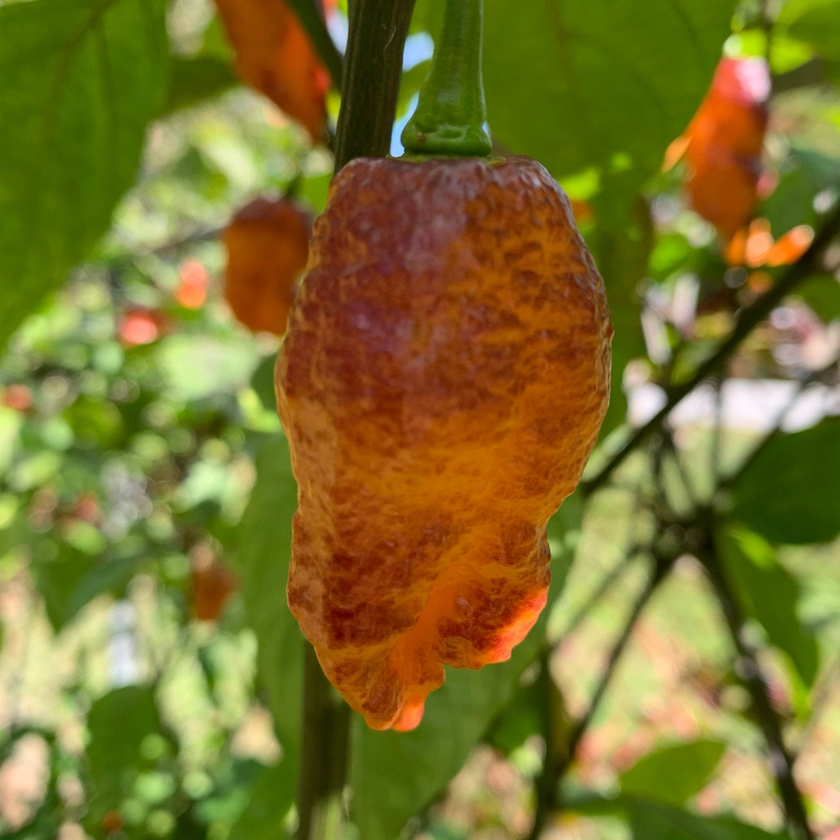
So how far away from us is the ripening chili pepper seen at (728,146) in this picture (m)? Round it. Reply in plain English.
From where the picture was taken, the ripening chili pepper seen at (728,146) is about 0.32 m away.
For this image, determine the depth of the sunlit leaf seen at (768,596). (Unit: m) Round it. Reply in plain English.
The distance from the camera to the sunlit leaf seen at (768,596) is 0.32 m.
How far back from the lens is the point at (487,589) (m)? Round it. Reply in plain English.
Seen from the camera, the point at (487,589) lies at a depth of 0.19 m.
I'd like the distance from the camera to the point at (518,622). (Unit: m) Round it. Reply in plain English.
The point at (518,622) appears at a camera distance of 0.19 m.
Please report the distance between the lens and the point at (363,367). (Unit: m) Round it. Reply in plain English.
The distance between the lens and the point at (363,367) is 0.17 m.
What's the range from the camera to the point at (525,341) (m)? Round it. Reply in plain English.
The camera sees the point at (525,341) at a depth of 0.18 m.
